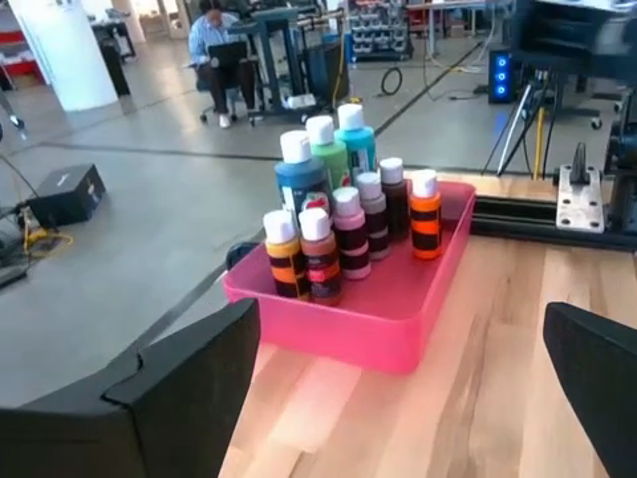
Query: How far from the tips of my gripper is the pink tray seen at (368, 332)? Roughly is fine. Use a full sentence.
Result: The separation between the fingertips and the pink tray seen at (368, 332) measures 23 centimeters.
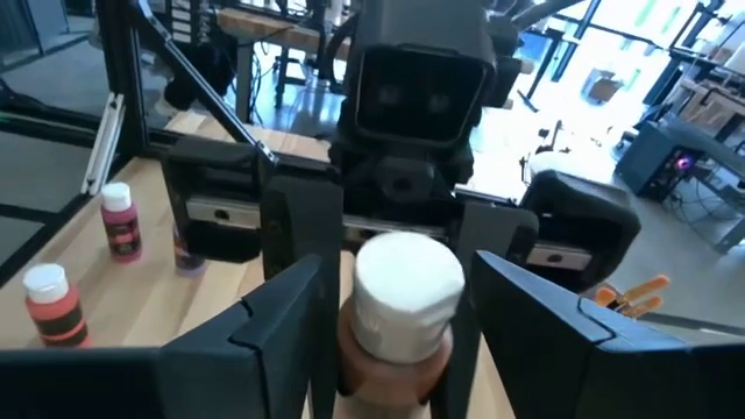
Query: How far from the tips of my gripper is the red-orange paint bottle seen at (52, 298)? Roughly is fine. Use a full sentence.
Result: The separation between the fingertips and the red-orange paint bottle seen at (52, 298) measures 35 centimeters.
